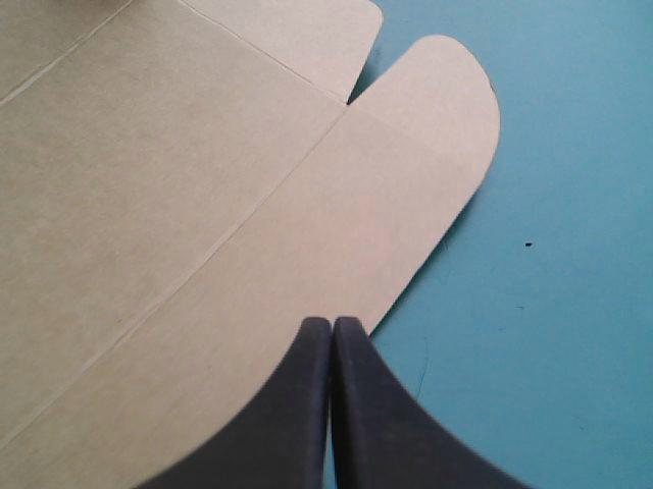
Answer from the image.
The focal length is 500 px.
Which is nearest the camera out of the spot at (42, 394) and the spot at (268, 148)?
The spot at (42, 394)
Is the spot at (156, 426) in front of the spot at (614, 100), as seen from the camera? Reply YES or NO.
YES
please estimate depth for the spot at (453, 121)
Approximately 34.8 cm
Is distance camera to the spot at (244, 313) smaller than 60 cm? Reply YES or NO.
YES
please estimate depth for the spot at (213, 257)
Approximately 28.5 cm
